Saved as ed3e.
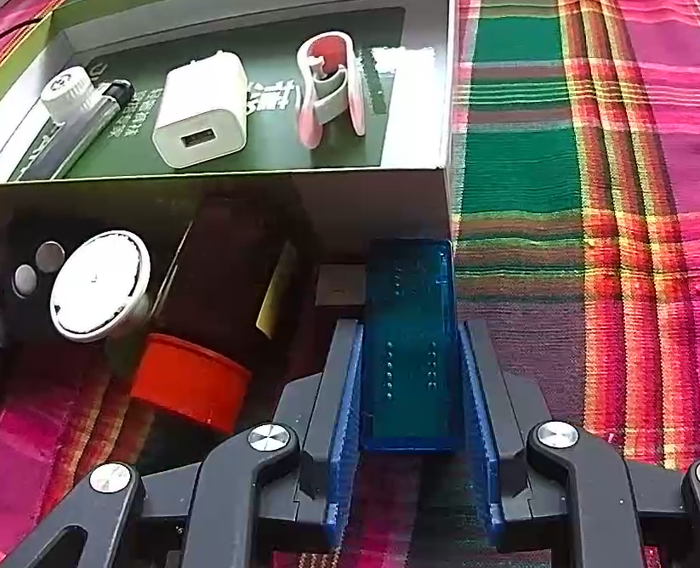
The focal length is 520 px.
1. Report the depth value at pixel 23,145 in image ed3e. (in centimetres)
Roughly 23.0 cm from the viewpoint.
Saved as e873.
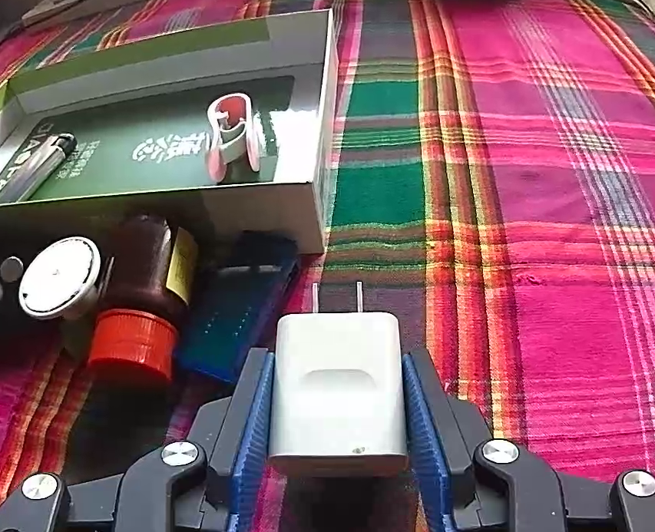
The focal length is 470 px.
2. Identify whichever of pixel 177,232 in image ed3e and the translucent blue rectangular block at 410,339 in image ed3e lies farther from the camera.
Pixel 177,232 in image ed3e.
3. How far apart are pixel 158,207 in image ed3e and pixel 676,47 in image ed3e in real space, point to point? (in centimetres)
Close to 20.7 cm.
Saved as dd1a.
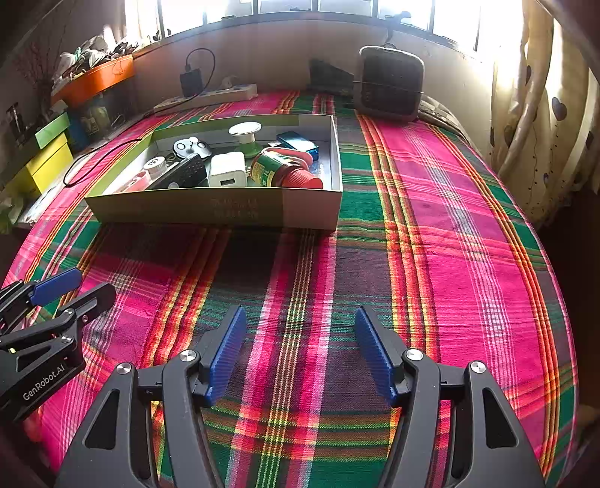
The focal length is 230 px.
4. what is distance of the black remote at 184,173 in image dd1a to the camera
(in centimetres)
Roughly 18.1 cm.
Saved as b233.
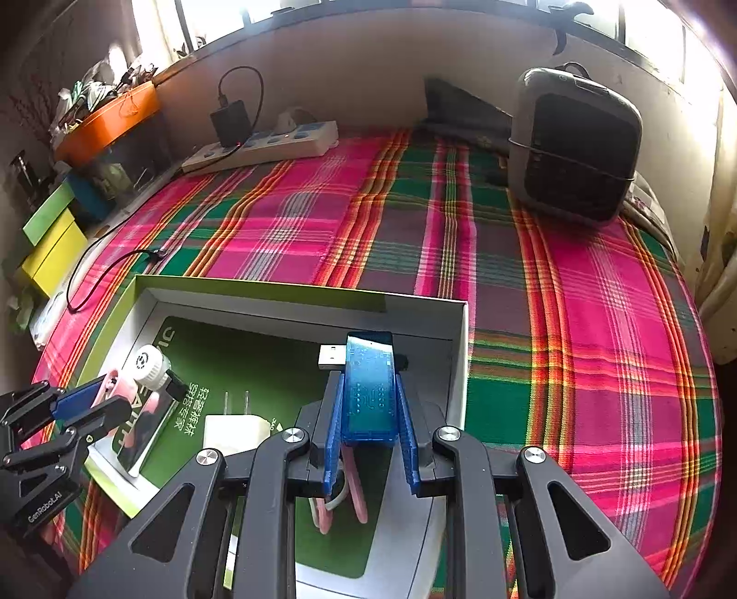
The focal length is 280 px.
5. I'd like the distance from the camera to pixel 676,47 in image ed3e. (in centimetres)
17.0 cm, roughly.
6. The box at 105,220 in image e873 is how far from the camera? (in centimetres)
16.4 cm, roughly.
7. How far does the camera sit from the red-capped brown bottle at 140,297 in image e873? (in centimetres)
Somewhere near 13.6 cm.
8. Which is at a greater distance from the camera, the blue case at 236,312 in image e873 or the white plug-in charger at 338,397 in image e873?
It's the blue case.
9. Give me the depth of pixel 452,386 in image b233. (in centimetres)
The depth is 12.5 cm.
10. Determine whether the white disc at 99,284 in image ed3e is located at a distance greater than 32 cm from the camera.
No
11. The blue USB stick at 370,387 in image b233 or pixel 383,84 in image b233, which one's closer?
The blue USB stick at 370,387 in image b233 sits closer.
